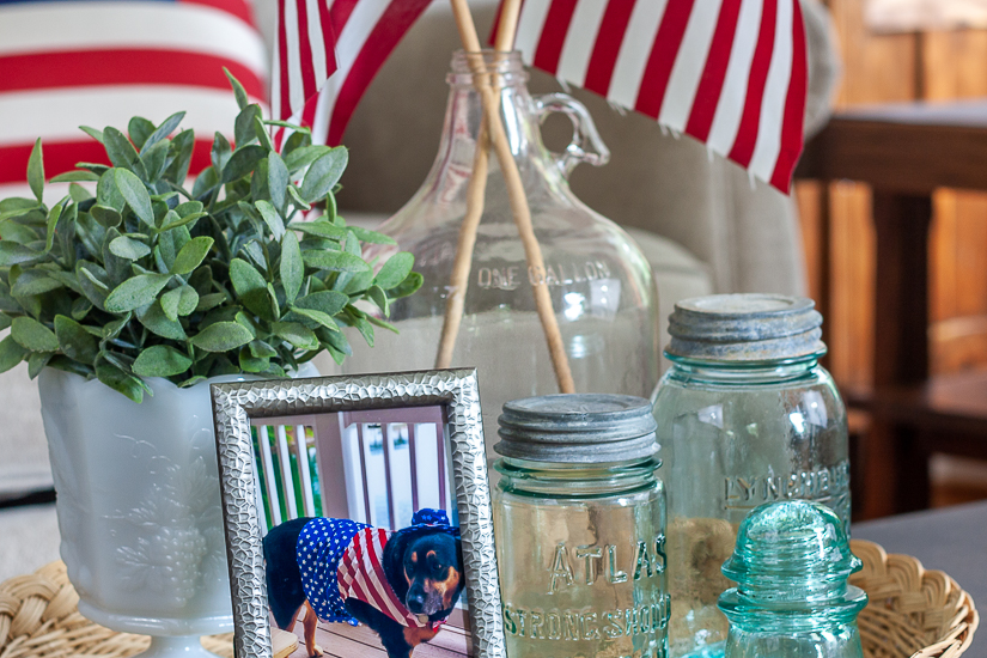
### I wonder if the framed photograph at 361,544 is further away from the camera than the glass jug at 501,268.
Nope.

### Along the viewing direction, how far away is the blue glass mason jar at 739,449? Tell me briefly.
98.2 centimetres, roughly.

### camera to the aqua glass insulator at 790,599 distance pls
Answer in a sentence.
It's 88.3 centimetres away.

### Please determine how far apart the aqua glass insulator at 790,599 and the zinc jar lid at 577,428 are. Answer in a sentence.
I'd say 12.2 centimetres.

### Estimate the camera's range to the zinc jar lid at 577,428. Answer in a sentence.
Its depth is about 87.4 centimetres.

